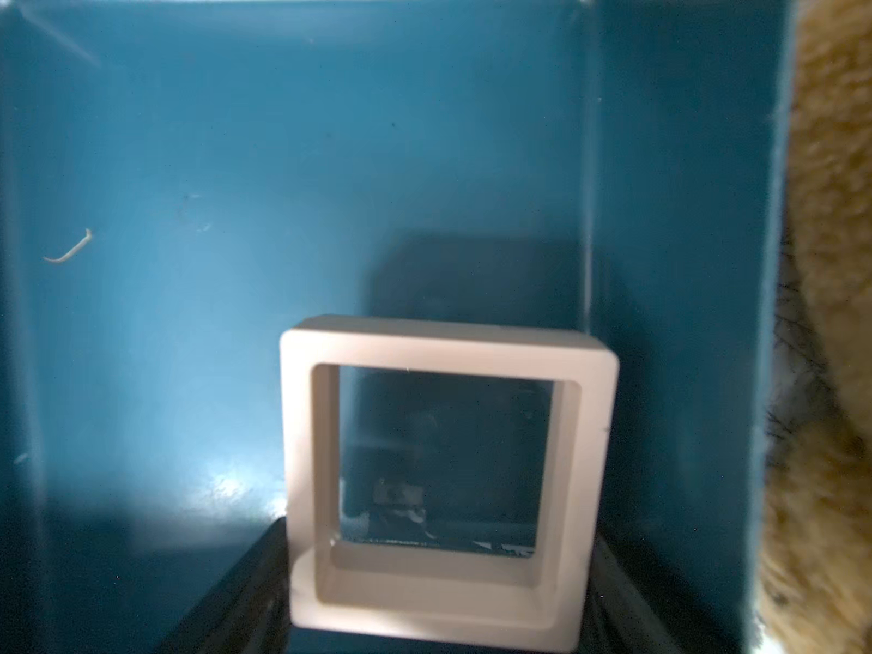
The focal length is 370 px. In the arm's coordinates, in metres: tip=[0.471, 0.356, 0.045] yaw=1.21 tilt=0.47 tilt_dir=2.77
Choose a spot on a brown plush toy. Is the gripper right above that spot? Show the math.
Brown plush toy: at (863, 516)
Going straight down, the gripper lands at: (436, 493)
Error right in the picture ≈ 0.108 m
Error up in the picture ≈ 0.008 m (measured in the arm's xy plane; from this camera angle, the point appears below the landing spot)
Picture right, in the arm's axes = (cos(yaw), sin(yaw)) = (cos(1.21), sin(1.21)) = (0.353, 0.936)
Picture up, in the arm's axes = (-sin(yaw), cos(yaw)) = (-0.936, 0.353)
Move = error right × picture right + error up × picture up = 0.108 × (0.353, 0.936) + 0.008 × (-0.936, 0.353) = (0.031, 0.104) m
New position = tip + move = (0.471, 0.356) + (0.031, 0.104) = (0.502, 0.460) m
Length of the move = √(0.031² + 0.104²) = 0.109 m
Lined up (within 0.02 m)? 0.109 ≥ 0.02, so no
